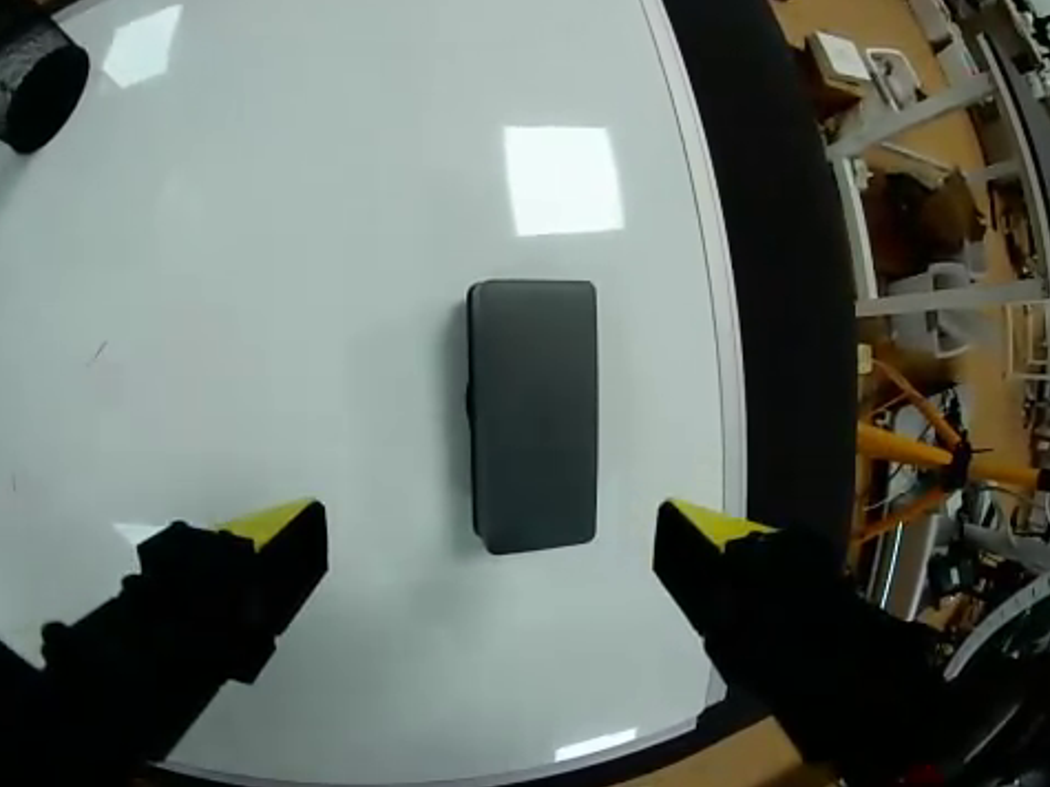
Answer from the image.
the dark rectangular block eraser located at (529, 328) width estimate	2.0 inches
